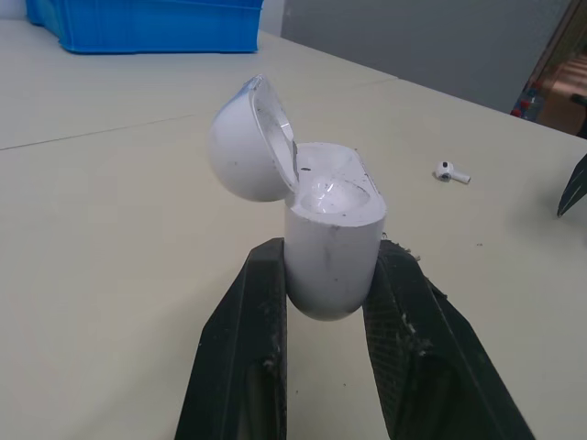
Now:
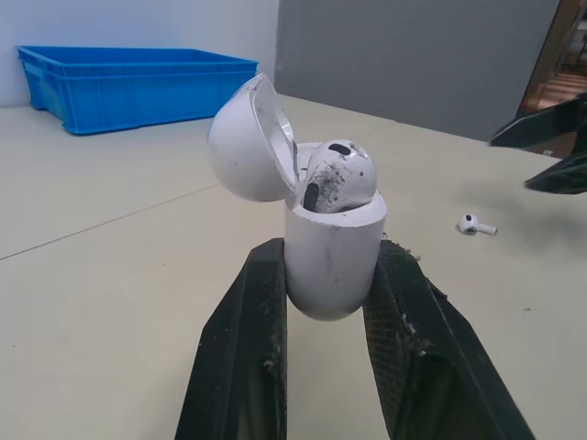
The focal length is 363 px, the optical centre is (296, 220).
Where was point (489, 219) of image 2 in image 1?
[466, 171]
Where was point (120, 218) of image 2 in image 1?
[109, 130]
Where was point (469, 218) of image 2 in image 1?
[445, 165]
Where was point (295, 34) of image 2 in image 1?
out of view
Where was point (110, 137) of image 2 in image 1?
[107, 60]
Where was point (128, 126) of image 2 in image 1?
[127, 52]
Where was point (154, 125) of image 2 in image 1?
[153, 53]
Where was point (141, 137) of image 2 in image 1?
[139, 63]
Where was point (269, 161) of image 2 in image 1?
moved
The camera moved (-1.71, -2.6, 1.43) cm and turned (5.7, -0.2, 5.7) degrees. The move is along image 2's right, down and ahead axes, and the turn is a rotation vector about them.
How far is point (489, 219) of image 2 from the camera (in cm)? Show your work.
In image 1: (466, 171)
Lens distortion: small
With the camera's turn undone = (466, 171) rotated by (-5.7, 0.2, -5.7) degrees = (462, 191)
Shift in y = 191 - 219 = -28 px
Pixels from centre = 191 - 220 = -29 px
Depth = (focal length × move down - pixels from centre × move ahead) / shift = (363 × (-2.6) - (-29) × 1.43) / (-28) = (-943.8 - (-41.47)) / (-28) = -902.33 / (-28) = 32.2 cm
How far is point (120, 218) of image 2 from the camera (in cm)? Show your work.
In image 1: (109, 130)
Lens distortion: small
With the camera's turn undone = (109, 130) rotated by (-5.7, 0.2, -5.7) degrees = (108, 186)
Shift in y = 186 - 218 = -32 px
Pixels from centre = 186 - 220 = -34 px
Depth = (focal length × move down - pixels from centre × move ahead) / shift = (363 × (-2.6) - (-34) × 1.43) / (-32) = (-943.8 - (-48.62)) / (-32) = -895.18 / (-32) = 28.0 cm
